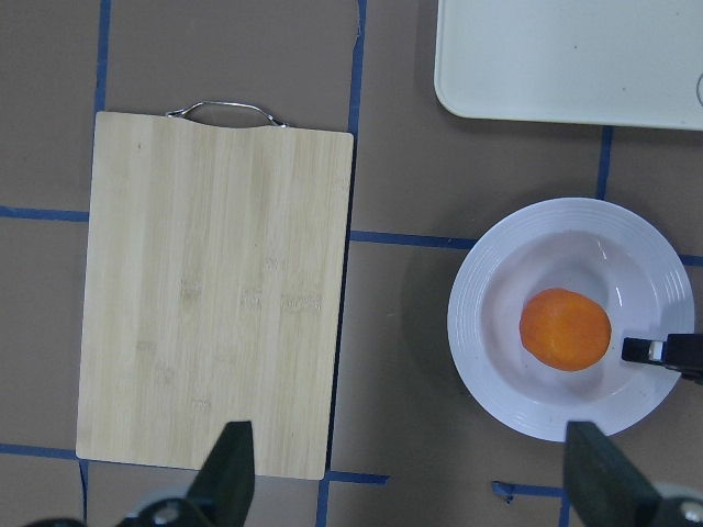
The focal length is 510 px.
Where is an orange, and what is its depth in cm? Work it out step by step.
Location: (565, 328)
Edges: (522, 315), (607, 344)
Span in pixels = sqrt((607 - 522)^2 + (344 - 315)^2) = 90 px
True span: about 7.6 cm
Distance = focal length * true span / span in pixels = 510 * 7.6 / 90 = 43.1 cm
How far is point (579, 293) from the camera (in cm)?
46.0
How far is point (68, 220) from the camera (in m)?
0.490
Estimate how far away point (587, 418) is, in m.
0.474
